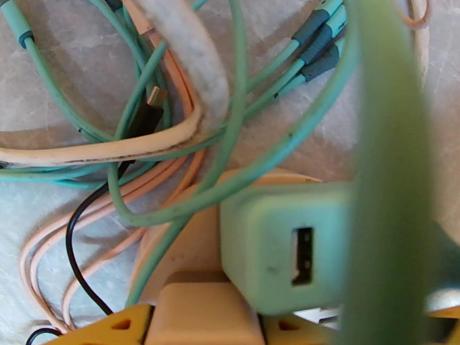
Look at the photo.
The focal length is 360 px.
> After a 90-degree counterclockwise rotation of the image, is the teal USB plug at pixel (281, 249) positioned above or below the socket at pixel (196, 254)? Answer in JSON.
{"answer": "above"}
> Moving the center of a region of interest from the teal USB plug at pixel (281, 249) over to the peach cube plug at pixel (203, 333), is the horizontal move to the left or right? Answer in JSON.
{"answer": "left"}
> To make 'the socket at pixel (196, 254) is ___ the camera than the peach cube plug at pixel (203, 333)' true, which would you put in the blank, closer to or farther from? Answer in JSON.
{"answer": "farther from"}
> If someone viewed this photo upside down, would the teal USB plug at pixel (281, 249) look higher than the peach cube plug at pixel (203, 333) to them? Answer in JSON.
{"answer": "no"}
